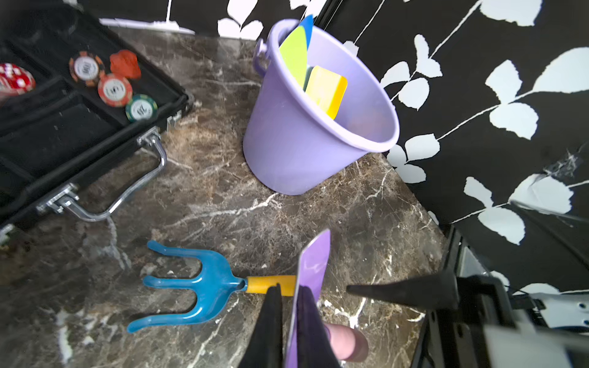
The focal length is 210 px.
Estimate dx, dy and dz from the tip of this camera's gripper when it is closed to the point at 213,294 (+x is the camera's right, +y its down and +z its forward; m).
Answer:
(-0.087, 0.074, 0.141)

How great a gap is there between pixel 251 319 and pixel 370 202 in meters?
0.345

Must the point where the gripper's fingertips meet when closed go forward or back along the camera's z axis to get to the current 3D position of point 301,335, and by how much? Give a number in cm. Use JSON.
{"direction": "back", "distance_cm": 2.9}

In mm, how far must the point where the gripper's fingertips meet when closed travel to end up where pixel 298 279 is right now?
8

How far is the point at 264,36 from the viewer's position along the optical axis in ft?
2.018

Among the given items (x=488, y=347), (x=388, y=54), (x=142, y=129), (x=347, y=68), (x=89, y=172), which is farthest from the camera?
(x=388, y=54)

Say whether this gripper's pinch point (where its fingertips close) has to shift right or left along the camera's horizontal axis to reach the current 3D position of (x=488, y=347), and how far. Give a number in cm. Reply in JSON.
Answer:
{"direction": "right", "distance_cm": 11.8}

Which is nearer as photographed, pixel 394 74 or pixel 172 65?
pixel 172 65

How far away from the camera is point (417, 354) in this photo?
0.347m

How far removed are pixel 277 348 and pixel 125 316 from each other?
217mm

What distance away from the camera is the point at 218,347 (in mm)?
223

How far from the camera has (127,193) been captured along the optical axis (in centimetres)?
24.1

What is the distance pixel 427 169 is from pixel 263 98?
58.9cm

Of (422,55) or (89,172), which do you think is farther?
(422,55)

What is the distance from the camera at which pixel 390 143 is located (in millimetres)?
253

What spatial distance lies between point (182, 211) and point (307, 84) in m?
0.266

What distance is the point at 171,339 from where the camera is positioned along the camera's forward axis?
208mm

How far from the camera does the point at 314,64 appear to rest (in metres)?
0.344

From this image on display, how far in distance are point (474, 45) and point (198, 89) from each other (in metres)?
0.628

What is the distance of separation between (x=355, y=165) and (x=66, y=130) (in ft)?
1.677

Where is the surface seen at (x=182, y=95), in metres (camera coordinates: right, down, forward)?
(-0.161, -0.117, 0.310)

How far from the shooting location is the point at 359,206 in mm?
455

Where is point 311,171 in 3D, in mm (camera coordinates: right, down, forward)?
(31, -10, 288)

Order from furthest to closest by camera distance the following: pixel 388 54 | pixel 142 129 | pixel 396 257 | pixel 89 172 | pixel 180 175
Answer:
pixel 388 54, pixel 396 257, pixel 180 175, pixel 142 129, pixel 89 172

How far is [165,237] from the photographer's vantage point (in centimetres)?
24.6

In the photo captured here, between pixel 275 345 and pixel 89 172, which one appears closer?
pixel 275 345

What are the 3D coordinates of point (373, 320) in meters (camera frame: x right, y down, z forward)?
(0.137, 0.216, 0.336)
